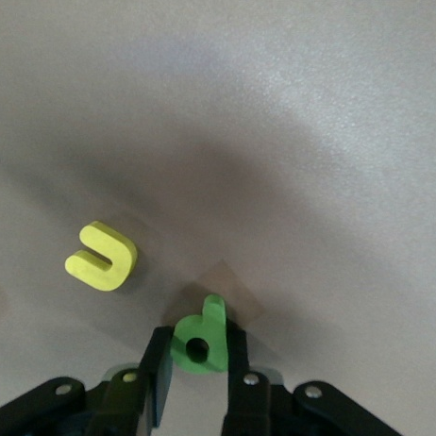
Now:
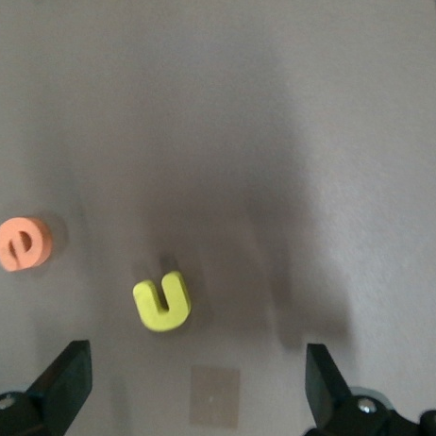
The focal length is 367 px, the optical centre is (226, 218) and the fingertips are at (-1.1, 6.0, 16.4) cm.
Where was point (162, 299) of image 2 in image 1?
[100, 257]
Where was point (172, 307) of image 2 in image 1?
[112, 257]
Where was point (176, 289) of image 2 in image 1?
[101, 238]
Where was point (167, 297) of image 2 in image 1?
[101, 252]
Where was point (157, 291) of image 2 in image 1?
[91, 254]
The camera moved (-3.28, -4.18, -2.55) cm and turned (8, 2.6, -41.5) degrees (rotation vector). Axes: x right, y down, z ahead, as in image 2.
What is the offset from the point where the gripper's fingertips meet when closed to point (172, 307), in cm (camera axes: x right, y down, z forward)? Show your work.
Same point in image 1: (112, 257)
Lens distortion: small
With the camera's turn undone = (112, 257) rotated by (-8, -2.6, 41.5) degrees = (79, 212)
Parallax in y = 212 − 307 = -95 px
Pixels from centre = 212 − 218 = -6 px
Depth = (focal length × move down − pixels from centre × move ahead) / parallax = (367 × (-4.18) − (-6) × (-2.55)) / (-95) = (-1534.06 − 15.3) / (-95) = -1549.36 / (-95) = 16.3 cm
Right of the camera = (x − centre x) × depth / focal length = (172 − 226) × 16.3 / 367 = -2.4 cm
Down from the camera = (y − centre y) × depth / focal length = (307 − 218) × 16.3 / 367 = 4.0 cm
From the fingertips = (right, down, depth) − fingertips = (-2.4, 4.0, 16.3) − (-1.1, 6.0, 16.4) = (-1.3, -2.0, -0.1) cm
Between the fingers? no
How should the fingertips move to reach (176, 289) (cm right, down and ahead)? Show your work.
Same point in image 1: (101, 238)
Lens distortion: small
With the camera's turn undone = (101, 238) rotated by (-8, -2.6, 41.5) degrees = (84, 190)
Parallax in y = 190 − 289 = -99 px
Pixels from centre = 190 − 218 = -28 px
Depth = (focal length × move down − pixels from centre × move ahead) / parallax = (367 × (-4.18) − (-28) × (-2.55)) / (-99) = (-1534.06 − 71.4) / (-99) = -1605.46 / (-99) = 16.2 cm
Right of the camera = (x − centre x) × depth / focal length = (176 − 226) × 16.2 / 367 = -2.2 cm
Down from the camera = (y − centre y) × depth / focal length = (289 − 218) × 16.2 / 367 = 3.1 cm
From the fingertips = (right, down, depth) − fingertips = (-2.2, 3.1, 16.2) − (-1.1, 6.0, 16.4) = (-1.1, -2.9, -0.2) cm
Between the fingers? no
